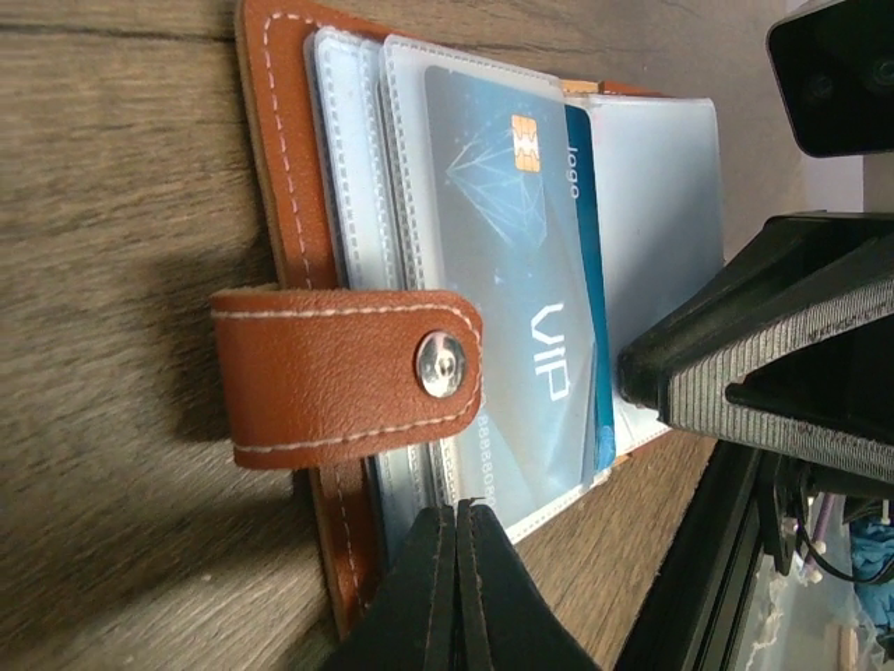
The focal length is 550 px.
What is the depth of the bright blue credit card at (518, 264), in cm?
11.0
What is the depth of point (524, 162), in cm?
11.1
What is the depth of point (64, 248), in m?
0.061
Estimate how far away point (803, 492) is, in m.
0.353
